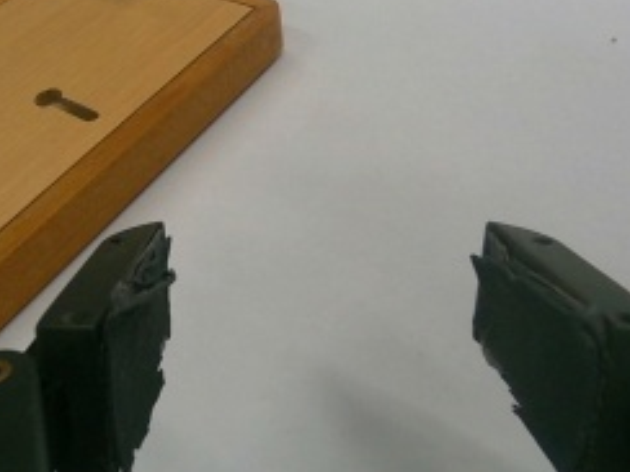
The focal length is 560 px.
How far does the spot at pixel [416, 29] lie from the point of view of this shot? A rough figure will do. 24 centimetres
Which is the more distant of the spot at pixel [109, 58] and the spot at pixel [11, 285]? the spot at pixel [109, 58]
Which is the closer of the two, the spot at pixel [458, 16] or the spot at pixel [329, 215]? the spot at pixel [329, 215]
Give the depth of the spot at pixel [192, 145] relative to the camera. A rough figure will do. 20 centimetres
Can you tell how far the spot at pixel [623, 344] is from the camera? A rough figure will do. 7 centimetres
